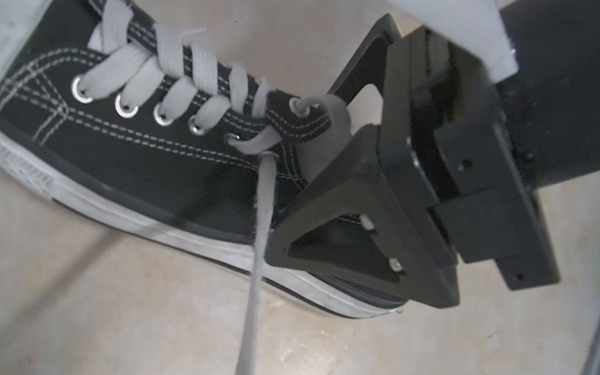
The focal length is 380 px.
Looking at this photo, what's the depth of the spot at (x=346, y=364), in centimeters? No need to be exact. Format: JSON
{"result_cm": 20}

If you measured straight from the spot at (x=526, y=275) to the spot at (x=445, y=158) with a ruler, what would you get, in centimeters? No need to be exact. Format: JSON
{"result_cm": 5}

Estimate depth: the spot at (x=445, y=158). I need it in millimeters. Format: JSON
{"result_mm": 103}

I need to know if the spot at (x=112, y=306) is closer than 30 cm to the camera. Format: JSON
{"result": true}

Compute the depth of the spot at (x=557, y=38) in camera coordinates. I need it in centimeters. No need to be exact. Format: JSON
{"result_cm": 11}

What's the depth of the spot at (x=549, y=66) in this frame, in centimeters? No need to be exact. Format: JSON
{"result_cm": 11}

